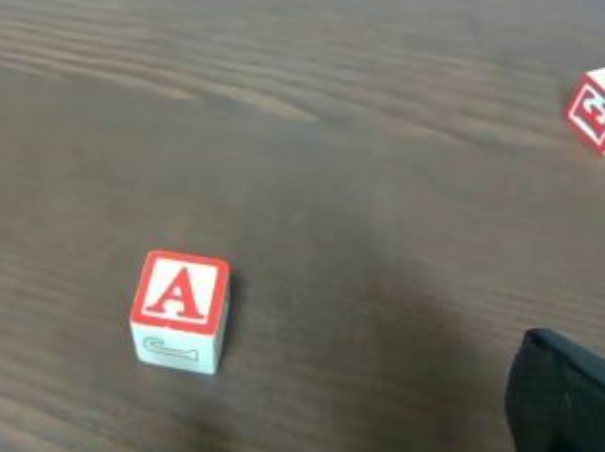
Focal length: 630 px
the block at (x=178, y=319) depth (from camera): 212 mm
width of the block at (x=178, y=319): 32 mm
